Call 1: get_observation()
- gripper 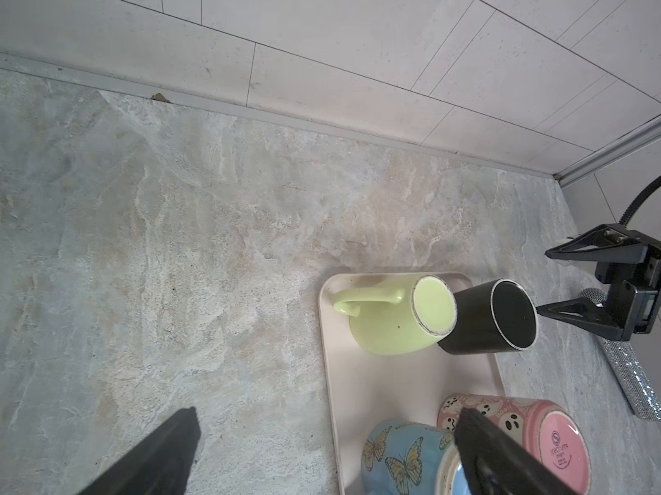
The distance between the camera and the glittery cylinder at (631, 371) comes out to 19.4 in.
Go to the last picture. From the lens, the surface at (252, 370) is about 10.9 in away.
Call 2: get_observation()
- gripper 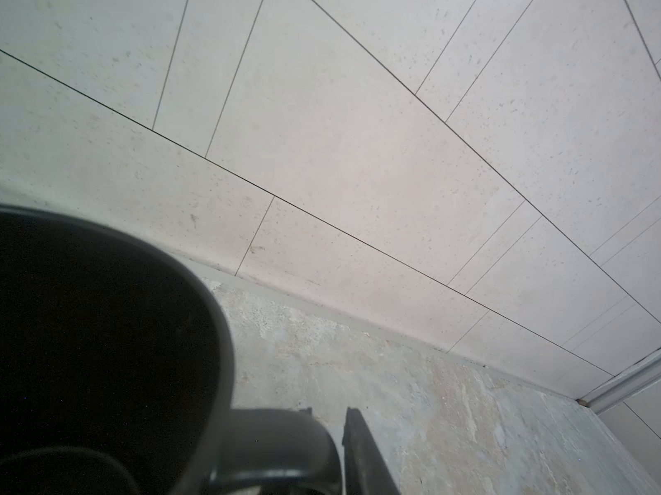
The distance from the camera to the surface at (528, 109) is 10.0 in.
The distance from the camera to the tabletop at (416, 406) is 9.6 in.
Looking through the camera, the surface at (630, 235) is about 14.0 in away.
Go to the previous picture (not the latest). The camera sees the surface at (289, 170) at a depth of 15.0 in.
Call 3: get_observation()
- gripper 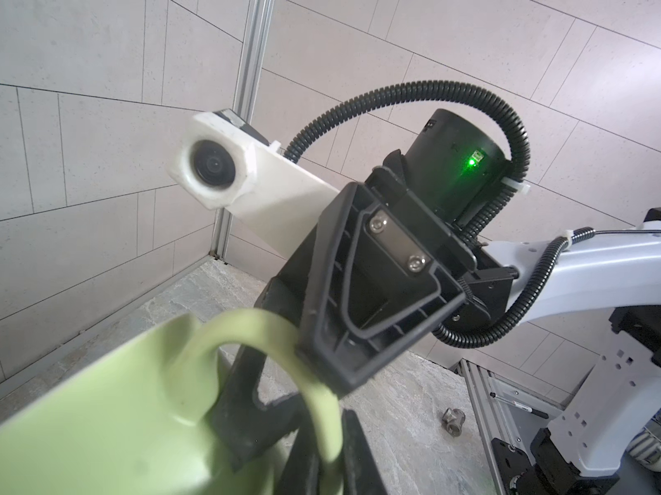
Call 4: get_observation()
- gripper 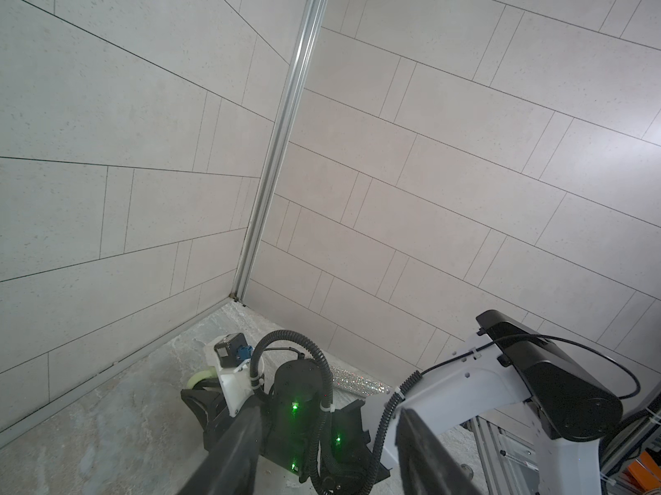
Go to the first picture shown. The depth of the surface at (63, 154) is 10.9 in.
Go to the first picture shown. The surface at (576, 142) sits 24.2 in from the camera.
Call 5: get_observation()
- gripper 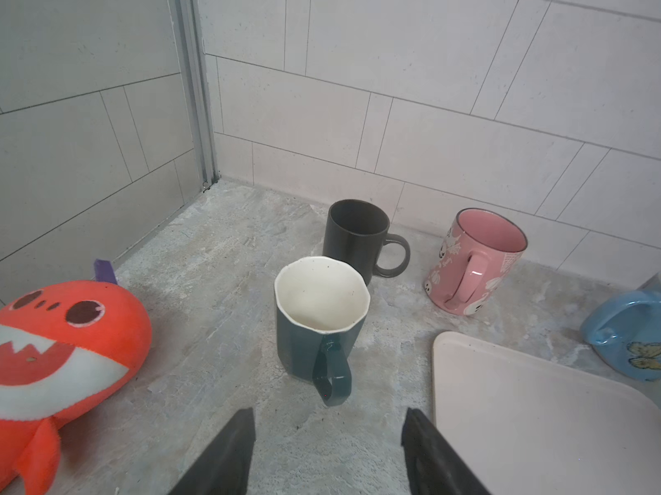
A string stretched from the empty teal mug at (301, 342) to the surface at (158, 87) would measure 16.3 in.
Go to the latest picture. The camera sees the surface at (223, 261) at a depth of 15.4 in.
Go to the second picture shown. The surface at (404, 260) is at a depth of 12.2 in.
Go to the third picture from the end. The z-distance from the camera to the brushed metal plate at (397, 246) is 4.7 in.
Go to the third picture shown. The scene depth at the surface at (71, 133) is 13.3 in.
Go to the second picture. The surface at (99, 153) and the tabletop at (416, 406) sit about 12.4 in from each other.
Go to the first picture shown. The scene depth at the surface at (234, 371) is 10.6 in.
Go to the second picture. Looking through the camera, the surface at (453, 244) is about 12.4 in away.
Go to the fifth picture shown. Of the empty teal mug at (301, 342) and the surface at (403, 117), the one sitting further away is the surface at (403, 117).
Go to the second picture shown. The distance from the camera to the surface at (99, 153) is 7.9 in.
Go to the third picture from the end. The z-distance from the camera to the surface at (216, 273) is 26.2 in.
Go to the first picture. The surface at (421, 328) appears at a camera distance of 10.0 in.
